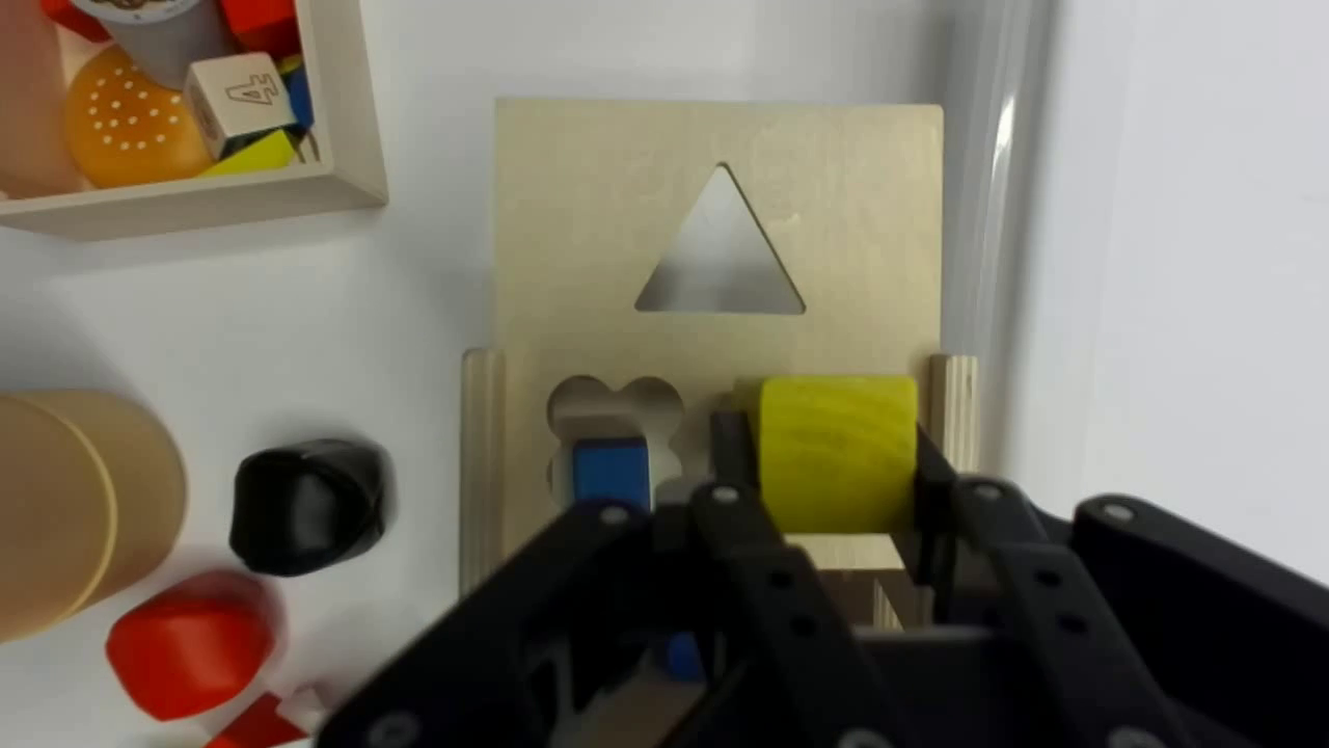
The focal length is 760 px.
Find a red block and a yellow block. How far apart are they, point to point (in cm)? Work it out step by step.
Red block: pixel (191, 643), depth ≈ 30.0 cm
Yellow block: pixel (838, 455), depth ≈ 14.8 cm
Offset in the image plane ≈ 23.8 cm
Depth offset = 30.0 − 14.8 = 15.2 cm
Straight-line distance = √(offset in the image plane² + depth offset²) = √(23.8² + 15.2²) = 28.2 cm
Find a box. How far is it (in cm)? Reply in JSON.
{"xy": [582, 239], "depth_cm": 21.2}
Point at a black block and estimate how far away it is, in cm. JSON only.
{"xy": [309, 505], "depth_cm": 29.6}
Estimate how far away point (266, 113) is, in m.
0.30
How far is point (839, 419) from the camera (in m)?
0.15
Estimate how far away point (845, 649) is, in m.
0.08
